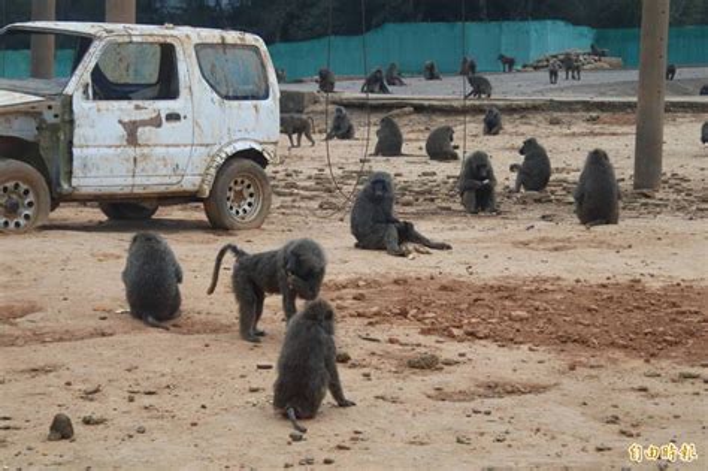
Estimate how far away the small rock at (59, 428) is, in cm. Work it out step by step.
Edge pixels: (60, 412), (60, 440)
Actual size: about 14.1 cm
Size in pixels = 440 - 412 = 28 px
Focal length: about 1470 px
Depth = focal length * actual size / size in pixels = 1470 * 14.1 / 28 = 740.2 cm
